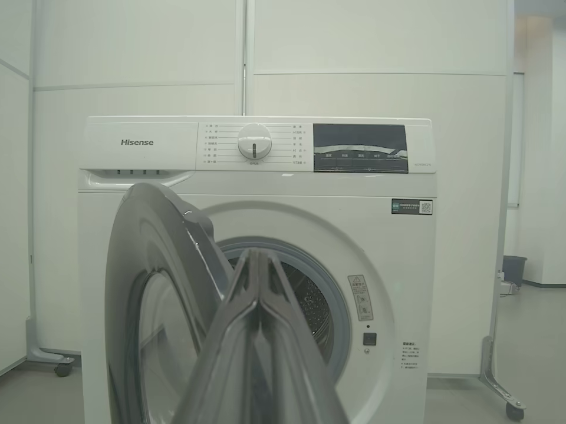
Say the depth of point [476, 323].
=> The camera is 43.1 in from point [476, 323].
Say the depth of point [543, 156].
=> The camera is 108.2 in from point [543, 156].
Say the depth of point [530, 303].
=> The camera is 92.2 in from point [530, 303].
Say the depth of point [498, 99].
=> The camera is 41.4 in from point [498, 99].
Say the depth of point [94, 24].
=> The camera is 38.3 in from point [94, 24].
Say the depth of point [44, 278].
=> The camera is 39.1 in from point [44, 278].
